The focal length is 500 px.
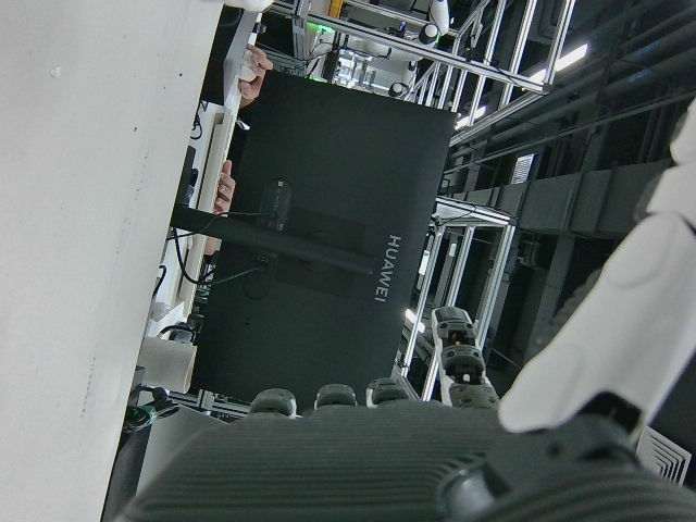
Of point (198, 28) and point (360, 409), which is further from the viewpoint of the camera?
point (198, 28)

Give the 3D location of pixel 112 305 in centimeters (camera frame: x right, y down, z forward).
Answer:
(-20.5, 3.5, 43.6)

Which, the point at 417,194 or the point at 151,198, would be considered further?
the point at 417,194

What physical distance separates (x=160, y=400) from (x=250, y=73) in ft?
2.340

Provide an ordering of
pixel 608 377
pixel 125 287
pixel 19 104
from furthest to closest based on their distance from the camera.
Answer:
pixel 125 287
pixel 19 104
pixel 608 377

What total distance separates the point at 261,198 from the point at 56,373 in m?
0.473

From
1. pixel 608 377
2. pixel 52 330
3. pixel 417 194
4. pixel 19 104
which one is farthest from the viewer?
pixel 417 194

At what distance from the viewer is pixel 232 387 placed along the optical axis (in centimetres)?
79.6

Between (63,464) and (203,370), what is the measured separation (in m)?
0.385

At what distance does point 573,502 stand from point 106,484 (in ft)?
1.958

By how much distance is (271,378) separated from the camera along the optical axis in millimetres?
792

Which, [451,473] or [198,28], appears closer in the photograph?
[451,473]

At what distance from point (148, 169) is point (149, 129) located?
3.6 cm

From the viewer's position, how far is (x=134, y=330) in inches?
20.43

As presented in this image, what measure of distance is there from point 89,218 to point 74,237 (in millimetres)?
21

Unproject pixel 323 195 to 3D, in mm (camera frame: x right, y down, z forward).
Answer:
(-40, -108, 783)

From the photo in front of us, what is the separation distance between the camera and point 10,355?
11.44 inches

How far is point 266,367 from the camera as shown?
0.790 m

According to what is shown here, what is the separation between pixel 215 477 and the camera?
85mm

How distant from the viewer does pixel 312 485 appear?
83 mm

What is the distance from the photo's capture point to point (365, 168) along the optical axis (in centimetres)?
78.3

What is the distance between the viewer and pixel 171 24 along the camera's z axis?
41.1cm

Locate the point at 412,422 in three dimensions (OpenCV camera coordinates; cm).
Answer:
(1.2, 3.0, 9.4)
